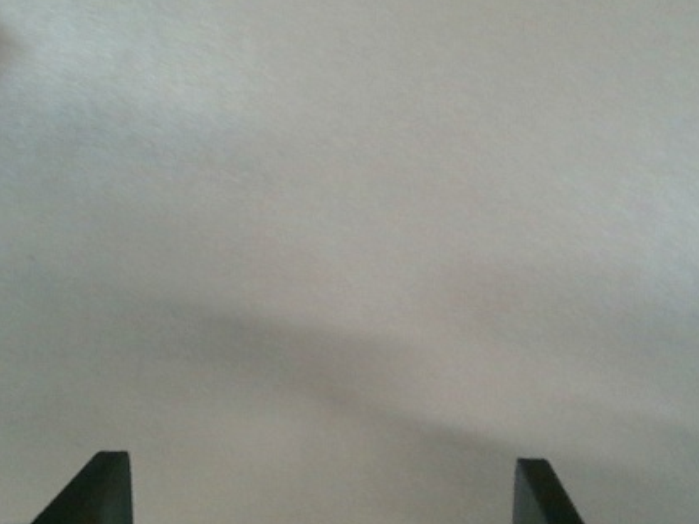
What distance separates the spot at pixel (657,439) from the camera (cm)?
24
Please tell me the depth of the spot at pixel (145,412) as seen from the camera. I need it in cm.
27
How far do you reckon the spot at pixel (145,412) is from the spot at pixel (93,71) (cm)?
14
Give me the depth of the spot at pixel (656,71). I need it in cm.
23
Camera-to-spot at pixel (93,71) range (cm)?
25
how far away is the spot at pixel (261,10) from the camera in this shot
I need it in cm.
24
